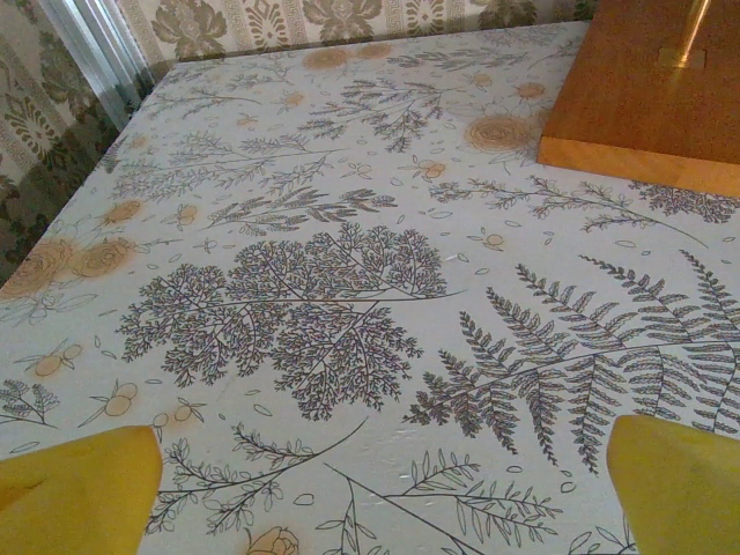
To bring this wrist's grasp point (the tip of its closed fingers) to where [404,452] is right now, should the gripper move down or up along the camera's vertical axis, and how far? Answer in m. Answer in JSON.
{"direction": "down", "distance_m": 0.028}

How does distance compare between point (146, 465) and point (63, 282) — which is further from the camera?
point (63, 282)

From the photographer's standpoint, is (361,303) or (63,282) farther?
(63,282)

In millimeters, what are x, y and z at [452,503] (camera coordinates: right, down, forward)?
(26, 74, 146)

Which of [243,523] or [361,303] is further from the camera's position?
[361,303]

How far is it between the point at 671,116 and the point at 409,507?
23.6 centimetres

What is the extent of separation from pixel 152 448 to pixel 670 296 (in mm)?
196

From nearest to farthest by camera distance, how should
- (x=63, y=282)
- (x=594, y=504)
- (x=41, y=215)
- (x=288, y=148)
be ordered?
(x=594, y=504)
(x=63, y=282)
(x=288, y=148)
(x=41, y=215)

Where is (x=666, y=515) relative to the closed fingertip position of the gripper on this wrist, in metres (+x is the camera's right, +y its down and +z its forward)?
(0.048, 0.006, -0.018)

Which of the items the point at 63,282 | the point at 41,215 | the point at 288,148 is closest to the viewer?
the point at 63,282

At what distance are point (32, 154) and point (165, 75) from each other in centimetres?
13.0

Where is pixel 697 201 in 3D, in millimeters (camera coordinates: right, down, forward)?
(159, -38, 219)

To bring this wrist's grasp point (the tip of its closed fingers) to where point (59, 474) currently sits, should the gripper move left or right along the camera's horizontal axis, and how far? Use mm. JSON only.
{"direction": "left", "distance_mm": 52}

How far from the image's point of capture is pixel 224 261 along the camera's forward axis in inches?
9.31

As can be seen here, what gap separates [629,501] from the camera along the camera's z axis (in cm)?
8.7

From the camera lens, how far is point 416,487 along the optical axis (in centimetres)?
15.1

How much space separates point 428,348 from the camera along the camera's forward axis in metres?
0.186

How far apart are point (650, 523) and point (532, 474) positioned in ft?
0.234

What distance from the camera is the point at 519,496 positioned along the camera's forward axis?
0.145 meters

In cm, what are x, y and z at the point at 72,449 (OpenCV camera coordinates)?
(-5.4, 3.1, 8.0)

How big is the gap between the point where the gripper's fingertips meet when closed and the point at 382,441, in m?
0.074

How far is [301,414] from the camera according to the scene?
17.4cm

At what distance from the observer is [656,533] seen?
0.079m

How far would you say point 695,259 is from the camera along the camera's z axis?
7.74 inches

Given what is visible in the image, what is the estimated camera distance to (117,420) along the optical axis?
183mm

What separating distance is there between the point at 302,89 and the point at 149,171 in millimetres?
130

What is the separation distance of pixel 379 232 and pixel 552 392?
0.114m
